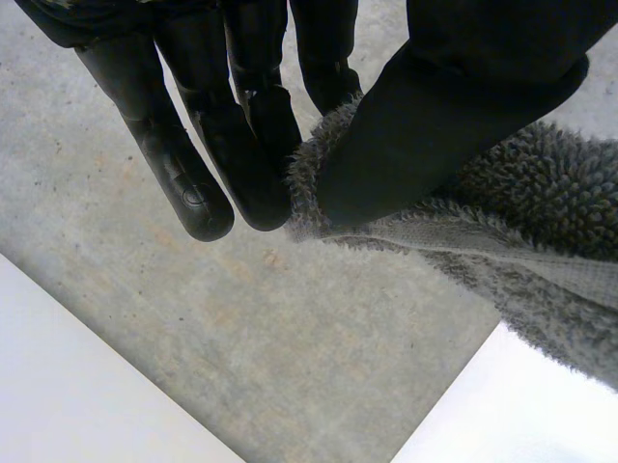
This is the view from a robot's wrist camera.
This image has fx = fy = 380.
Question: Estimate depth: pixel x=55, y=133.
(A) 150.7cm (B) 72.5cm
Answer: B

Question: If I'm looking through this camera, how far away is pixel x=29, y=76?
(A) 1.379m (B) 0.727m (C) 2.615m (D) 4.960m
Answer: B

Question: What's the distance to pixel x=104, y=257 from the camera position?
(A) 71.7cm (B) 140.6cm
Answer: A

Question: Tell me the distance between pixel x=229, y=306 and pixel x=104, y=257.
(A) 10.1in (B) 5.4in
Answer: A

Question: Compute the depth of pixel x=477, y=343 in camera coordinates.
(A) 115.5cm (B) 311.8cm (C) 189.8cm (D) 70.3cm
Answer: D

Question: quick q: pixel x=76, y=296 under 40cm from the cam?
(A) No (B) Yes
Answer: A

